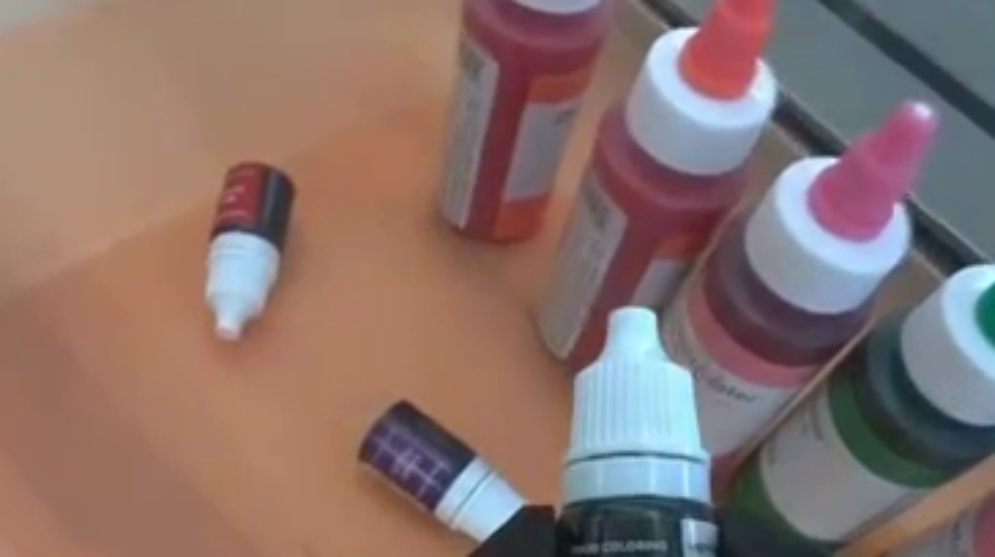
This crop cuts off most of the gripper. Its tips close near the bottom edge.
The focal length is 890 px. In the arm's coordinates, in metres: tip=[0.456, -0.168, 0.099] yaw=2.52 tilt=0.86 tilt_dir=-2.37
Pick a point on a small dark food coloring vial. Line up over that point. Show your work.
Small dark food coloring vial: at (635, 547)
Spot straight below the gripper: (635, 538)
Offset right in the image: about -0.004 m
Offset up in the image: about -0.005 m
Image right, in the arm's axes = (cos(yaw), sin(yaw)) = (cos(2.52), sin(2.52)) = (-0.813, 0.582)
Image up, in the arm's axes = (-sin(yaw), cos(yaw)) = (-0.582, -0.813)
Move = offset right * image right + offset up * image up = -0.004 * (-0.813, 0.582) + (-0.005) * (-0.582, -0.813) = (0.006, 0.002) m
Goal = tip + move = (0.456, -0.168) + (0.006, 0.002) = (0.462, -0.166) m
Length of the move = sqrt(0.006^2 + 0.002^2) = 0.006 m
Already lined up (within 0.02 m)? 0.006 < 0.02, so yes
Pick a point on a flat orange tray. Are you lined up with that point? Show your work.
Flat orange tray: at (4, 301)
Spot straight below the gripper: (635, 538)
Offset right in the image: about -0.129 m
Offset up in the image: about 0.089 m
Image right, in the arm's axes = (cos(yaw), sin(yaw)) = (cos(2.52), sin(2.52)) = (-0.813, 0.582)
Image up, in the arm's axes = (-sin(yaw), cos(yaw)) = (-0.582, -0.813)
Move = offset right * image right + offset up * image up = -0.129 * (-0.813, 0.582) + 0.089 * (-0.582, -0.813) = (0.053, -0.147) m
Goal = tip + move = (0.456, -0.168) + (0.053, -0.147) = (0.509, -0.315) m
Length of the move = sqrt(0.053^2 + (-0.147)^2) = 0.156 m
Lined up (within 0.02 m)? 0.156 >= 0.02, so no
